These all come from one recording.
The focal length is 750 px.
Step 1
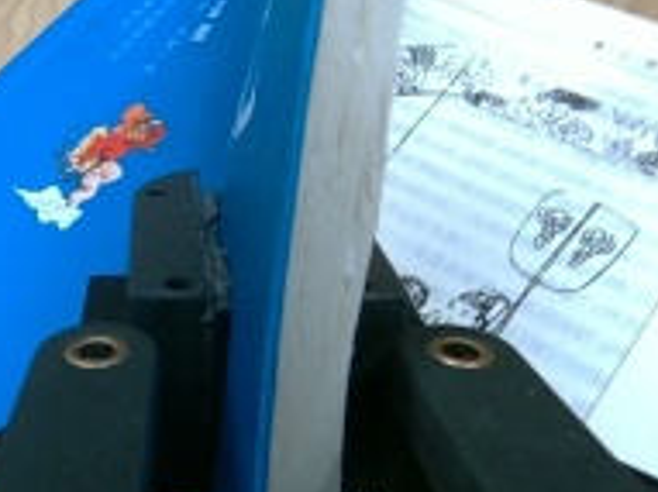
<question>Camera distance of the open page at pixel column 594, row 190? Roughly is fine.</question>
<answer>Along the camera's viewing axis, the open page at pixel column 594, row 190 is 194mm out.</answer>
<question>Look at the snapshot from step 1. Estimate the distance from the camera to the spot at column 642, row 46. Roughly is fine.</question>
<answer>The depth of the spot at column 642, row 46 is 220mm.</answer>
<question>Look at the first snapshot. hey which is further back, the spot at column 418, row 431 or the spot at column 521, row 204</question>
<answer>As for the spot at column 418, row 431 and the spot at column 521, row 204, the farther away is the spot at column 521, row 204.</answer>
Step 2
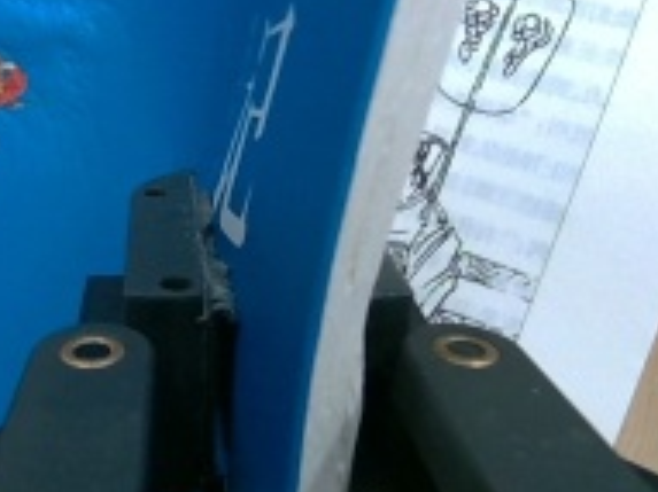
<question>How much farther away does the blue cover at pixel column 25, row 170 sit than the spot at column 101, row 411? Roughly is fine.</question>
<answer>The additional distance from the camera to the blue cover at pixel column 25, row 170, beyond the spot at column 101, row 411, is 86mm.</answer>
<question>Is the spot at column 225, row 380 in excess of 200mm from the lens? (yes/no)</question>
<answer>no</answer>
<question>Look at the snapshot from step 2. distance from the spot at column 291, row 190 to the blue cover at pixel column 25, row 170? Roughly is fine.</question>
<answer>distance from the spot at column 291, row 190 to the blue cover at pixel column 25, row 170 is roughly 90mm</answer>
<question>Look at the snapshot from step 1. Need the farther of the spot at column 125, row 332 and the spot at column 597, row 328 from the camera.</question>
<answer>Of the spot at column 125, row 332 and the spot at column 597, row 328, the more remote from the camera is the spot at column 597, row 328.</answer>
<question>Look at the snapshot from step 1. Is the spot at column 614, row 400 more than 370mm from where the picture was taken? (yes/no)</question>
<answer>no</answer>
